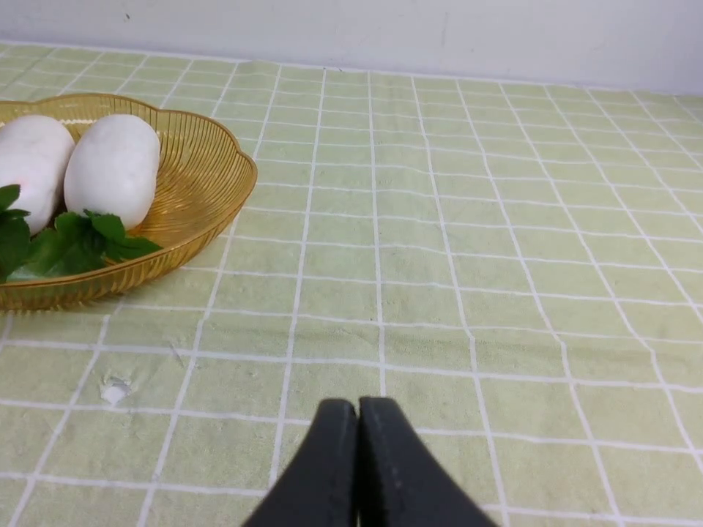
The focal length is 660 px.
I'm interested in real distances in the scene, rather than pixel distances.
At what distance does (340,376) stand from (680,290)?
23.3 centimetres

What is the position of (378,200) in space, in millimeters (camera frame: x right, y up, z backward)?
(20, 46, -491)

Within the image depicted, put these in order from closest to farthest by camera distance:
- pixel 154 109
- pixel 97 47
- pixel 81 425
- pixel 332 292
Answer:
pixel 81 425, pixel 332 292, pixel 154 109, pixel 97 47

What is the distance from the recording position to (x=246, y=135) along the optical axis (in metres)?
0.574

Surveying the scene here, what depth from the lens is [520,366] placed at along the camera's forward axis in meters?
0.346

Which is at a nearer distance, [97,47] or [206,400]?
[206,400]

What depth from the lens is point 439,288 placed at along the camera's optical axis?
15.77 inches

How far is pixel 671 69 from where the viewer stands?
0.765m

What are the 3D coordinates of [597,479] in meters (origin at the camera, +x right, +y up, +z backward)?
(0.106, -0.093, -0.289)

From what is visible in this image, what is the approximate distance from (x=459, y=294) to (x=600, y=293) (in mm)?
88

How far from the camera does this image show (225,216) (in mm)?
381

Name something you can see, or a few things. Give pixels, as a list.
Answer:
- amber plate (205, 212)

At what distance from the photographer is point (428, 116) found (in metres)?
0.647

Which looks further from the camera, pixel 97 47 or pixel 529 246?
pixel 97 47

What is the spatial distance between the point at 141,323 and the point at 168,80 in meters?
0.399

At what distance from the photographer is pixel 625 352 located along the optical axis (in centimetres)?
36.4

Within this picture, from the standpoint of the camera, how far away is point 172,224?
1.412 ft

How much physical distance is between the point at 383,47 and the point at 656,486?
0.578m
